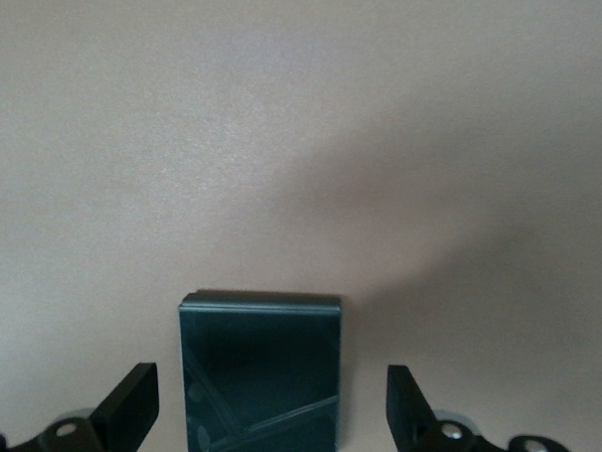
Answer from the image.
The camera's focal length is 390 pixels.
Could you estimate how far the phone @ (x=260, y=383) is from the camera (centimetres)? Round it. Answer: Around 18 cm.
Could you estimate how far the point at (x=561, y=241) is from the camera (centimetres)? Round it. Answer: Around 17 cm.
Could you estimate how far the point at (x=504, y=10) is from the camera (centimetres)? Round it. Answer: Around 16 cm.
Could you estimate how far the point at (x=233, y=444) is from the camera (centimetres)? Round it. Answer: Around 19 cm.
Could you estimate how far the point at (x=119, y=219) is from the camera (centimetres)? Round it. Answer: Around 19 cm.
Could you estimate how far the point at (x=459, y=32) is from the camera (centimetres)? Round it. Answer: Around 16 cm.
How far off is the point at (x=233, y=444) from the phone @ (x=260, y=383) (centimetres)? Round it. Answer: About 4 cm, straight-line.
